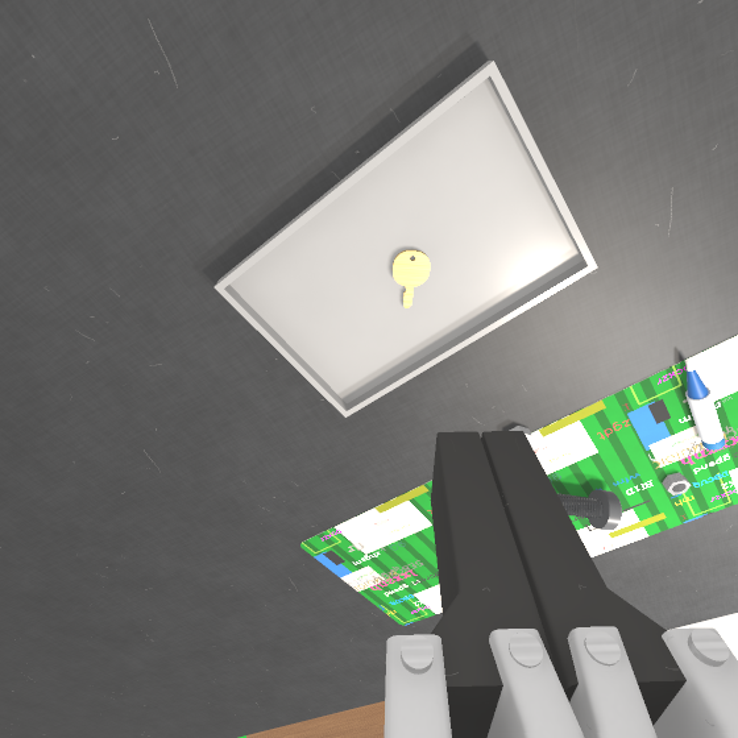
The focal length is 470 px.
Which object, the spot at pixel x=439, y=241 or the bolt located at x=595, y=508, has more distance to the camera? the bolt located at x=595, y=508
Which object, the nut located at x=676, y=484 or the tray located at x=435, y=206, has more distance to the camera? the nut
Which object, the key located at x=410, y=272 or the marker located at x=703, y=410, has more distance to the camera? the marker
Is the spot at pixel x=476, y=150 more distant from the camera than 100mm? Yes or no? yes
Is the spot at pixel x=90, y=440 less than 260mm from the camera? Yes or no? no
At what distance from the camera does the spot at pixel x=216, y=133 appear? 295mm
